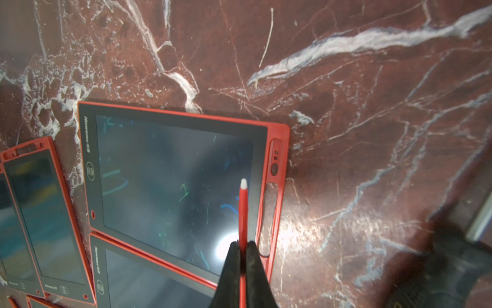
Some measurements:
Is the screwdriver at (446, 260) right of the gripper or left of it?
Right
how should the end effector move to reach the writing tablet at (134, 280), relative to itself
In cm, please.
Left 12.7 centimetres; down 12.8 centimetres; forward 5.4 centimetres
